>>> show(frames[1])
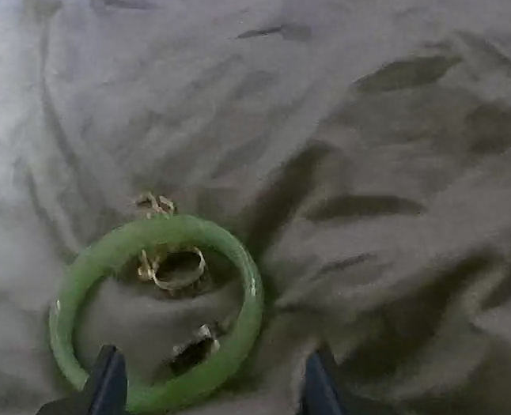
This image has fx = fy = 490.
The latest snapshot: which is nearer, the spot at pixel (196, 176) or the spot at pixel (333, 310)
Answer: The spot at pixel (333, 310)
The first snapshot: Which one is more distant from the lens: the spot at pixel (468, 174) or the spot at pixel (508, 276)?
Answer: The spot at pixel (468, 174)
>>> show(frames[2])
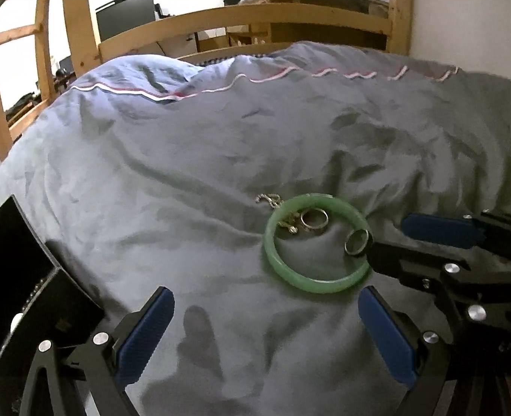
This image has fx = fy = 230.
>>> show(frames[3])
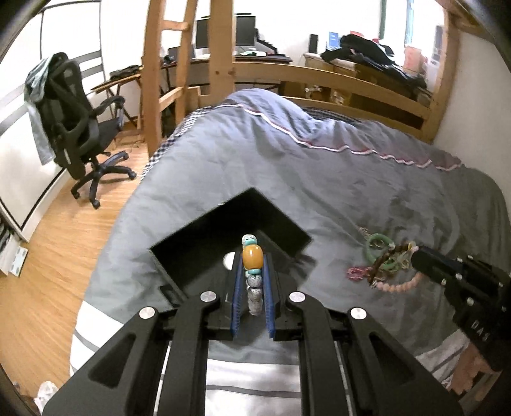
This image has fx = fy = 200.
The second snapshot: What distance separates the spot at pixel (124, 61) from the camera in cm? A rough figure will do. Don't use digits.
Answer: Thirty-four centimetres
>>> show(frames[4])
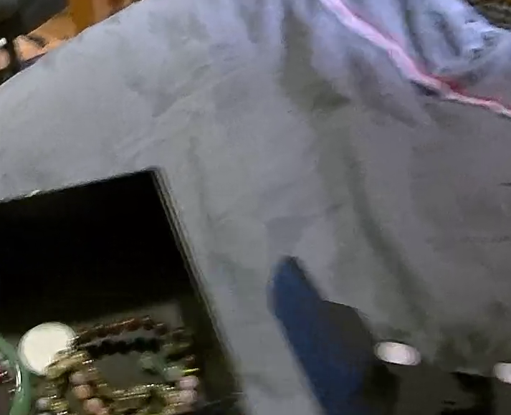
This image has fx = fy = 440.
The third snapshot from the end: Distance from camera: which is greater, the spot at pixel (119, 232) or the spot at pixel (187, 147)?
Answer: The spot at pixel (187, 147)
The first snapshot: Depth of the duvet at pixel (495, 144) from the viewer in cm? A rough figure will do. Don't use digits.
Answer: Fifteen centimetres
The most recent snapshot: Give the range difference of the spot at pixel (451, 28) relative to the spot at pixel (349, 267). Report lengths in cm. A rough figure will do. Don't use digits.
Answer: Fifteen centimetres
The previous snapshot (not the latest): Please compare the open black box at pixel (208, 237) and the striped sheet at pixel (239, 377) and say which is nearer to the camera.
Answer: The striped sheet
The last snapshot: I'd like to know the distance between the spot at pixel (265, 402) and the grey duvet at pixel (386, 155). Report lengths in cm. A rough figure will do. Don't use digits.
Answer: Eighteen centimetres
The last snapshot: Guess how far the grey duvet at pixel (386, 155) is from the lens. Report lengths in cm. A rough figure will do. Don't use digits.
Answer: Thirty centimetres
